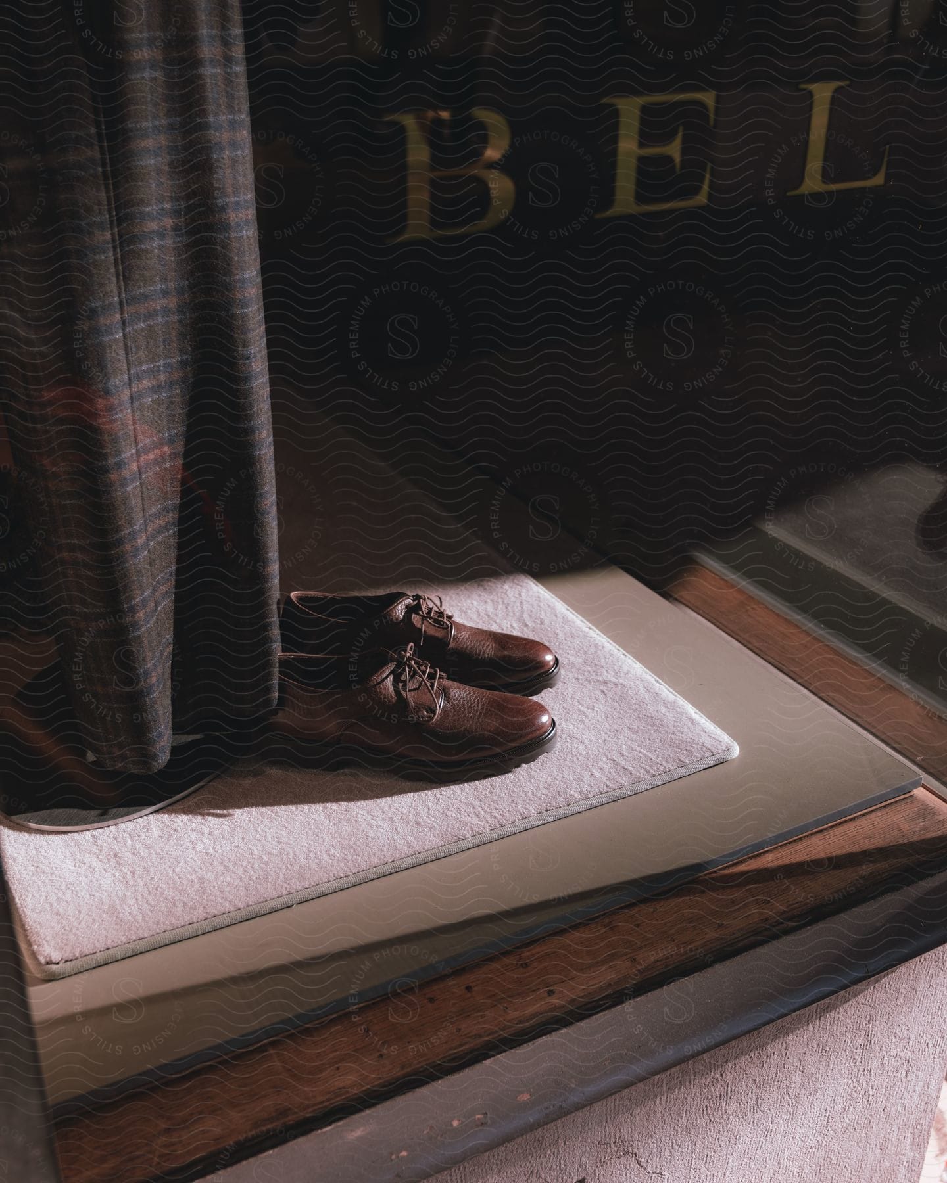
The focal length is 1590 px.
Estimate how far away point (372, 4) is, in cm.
139.7
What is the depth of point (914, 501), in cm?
161.5
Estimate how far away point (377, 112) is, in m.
1.47
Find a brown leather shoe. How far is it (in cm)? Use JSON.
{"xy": [402, 718], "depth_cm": 153.2}
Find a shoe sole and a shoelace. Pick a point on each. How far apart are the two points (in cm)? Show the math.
Shoe sole: pixel (404, 764), depth ≈ 156.4 cm
Shoelace: pixel (417, 680), depth ≈ 154.5 cm
Gap across the image ≈ 8.5 cm
Depth gap = 156.4 - 154.5 = 1.9 cm
Total distance = √(gap across the image² + depth gap²) = √(8.5² + 1.9²) = 8.7 cm
